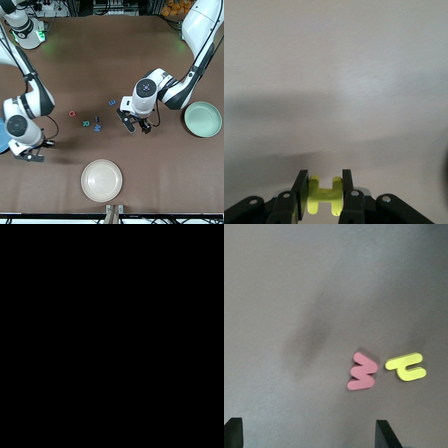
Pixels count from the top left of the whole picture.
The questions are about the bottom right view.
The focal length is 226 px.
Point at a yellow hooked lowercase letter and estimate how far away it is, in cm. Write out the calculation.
Pixel: (404, 361)
Edges: (402, 355), (408, 381)
Span in pixels = sqrt((408 - 402)^2 + (381 - 355)^2) = 27 px
Actual span ≈ 2.5 cm
Depth = focal length * actual span / span in pixels = 226 * 2.5 / 27 = 20.9 cm
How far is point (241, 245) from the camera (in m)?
0.213
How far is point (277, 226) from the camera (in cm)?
20.8
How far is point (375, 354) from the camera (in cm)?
21.5
